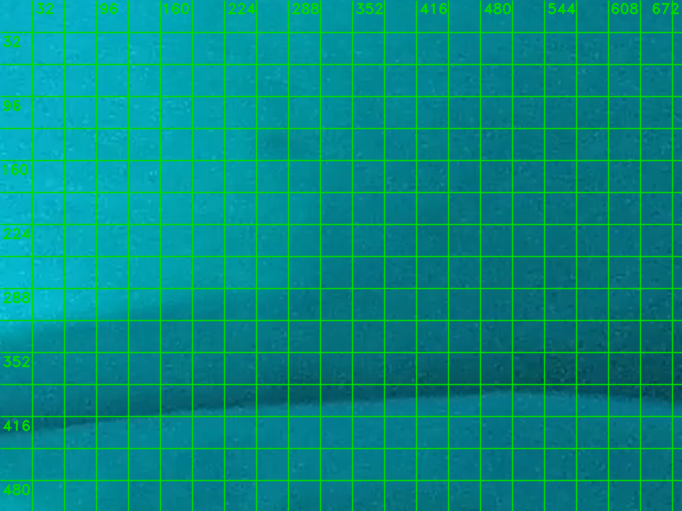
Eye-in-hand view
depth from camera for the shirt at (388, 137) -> Depth: 8.6 centimeters.
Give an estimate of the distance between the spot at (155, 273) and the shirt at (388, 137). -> Close to 3.1 centimeters.
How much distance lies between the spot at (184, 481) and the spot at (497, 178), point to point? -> Close to 4.7 centimeters.
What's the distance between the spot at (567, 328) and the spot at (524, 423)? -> The distance is about 1.2 centimeters.
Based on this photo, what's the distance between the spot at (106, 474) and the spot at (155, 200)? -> It comes to 3.1 centimeters.
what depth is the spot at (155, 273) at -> That's 9.4 centimeters.
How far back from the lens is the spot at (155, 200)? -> It's about 9.2 centimeters away.
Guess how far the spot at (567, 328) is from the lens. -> Estimated at 8.6 centimeters.
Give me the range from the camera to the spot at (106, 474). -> Its depth is about 9.0 centimeters.
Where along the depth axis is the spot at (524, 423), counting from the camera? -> The camera is 8.1 centimeters from the spot at (524, 423).
